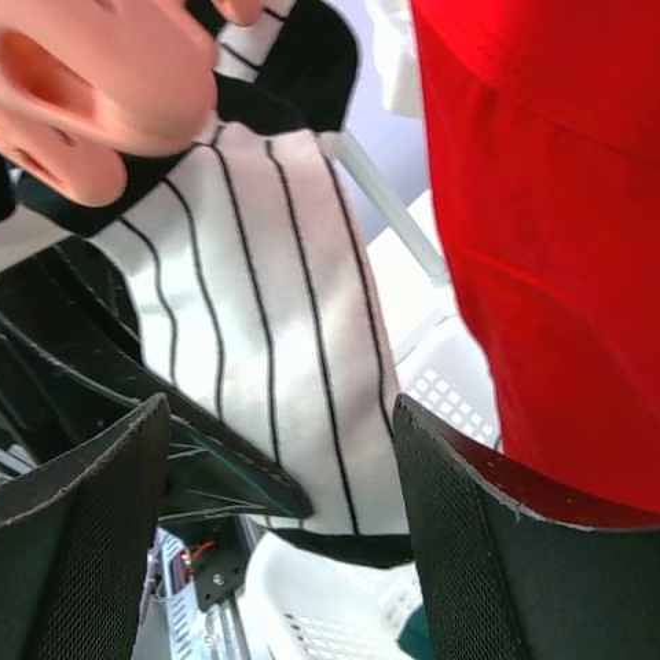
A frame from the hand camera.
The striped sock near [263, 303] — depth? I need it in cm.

Roughly 14.2 cm from the viewpoint.

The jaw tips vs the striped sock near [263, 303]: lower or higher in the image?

In the image, the jaw tips appear lower than the striped sock near [263, 303].

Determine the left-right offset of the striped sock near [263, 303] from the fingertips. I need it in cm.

0.4 cm left or so.

